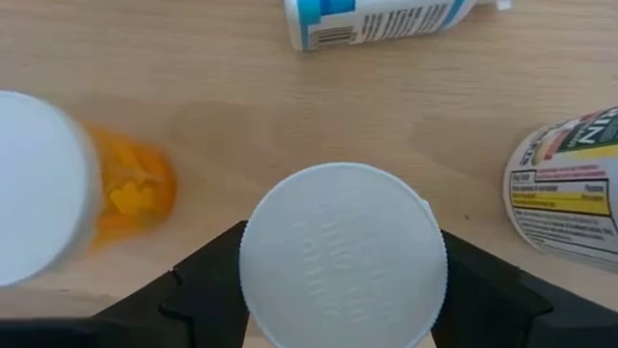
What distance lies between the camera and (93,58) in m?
0.157

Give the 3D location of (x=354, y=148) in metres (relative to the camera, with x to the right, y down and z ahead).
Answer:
(0.017, -0.010, 0.152)

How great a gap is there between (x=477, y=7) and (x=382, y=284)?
0.409 ft

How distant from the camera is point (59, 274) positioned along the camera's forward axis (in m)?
0.155

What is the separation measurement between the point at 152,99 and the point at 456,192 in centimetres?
12.5

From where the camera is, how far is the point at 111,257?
0.506 feet

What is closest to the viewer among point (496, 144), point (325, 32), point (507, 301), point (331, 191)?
point (507, 301)

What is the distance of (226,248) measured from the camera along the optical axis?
3.34 inches

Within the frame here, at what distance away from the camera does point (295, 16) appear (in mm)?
120

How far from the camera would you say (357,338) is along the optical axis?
8.2 cm

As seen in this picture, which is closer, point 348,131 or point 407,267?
point 407,267

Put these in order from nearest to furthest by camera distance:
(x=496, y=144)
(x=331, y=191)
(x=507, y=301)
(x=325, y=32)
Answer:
(x=507, y=301), (x=331, y=191), (x=325, y=32), (x=496, y=144)

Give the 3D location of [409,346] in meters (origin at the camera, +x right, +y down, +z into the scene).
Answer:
(0.021, 0.036, 0.081)

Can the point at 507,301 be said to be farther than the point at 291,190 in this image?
No

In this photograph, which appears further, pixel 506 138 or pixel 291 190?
pixel 506 138

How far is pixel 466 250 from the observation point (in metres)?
0.085

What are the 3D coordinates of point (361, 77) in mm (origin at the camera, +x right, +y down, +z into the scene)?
(21, -38, 153)

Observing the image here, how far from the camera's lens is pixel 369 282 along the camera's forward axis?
8.3cm

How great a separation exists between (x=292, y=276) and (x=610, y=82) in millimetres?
148

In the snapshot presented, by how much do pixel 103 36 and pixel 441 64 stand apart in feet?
0.451

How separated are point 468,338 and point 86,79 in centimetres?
16.2

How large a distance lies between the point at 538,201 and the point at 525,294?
2.78 inches

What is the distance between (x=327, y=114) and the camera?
0.501 ft
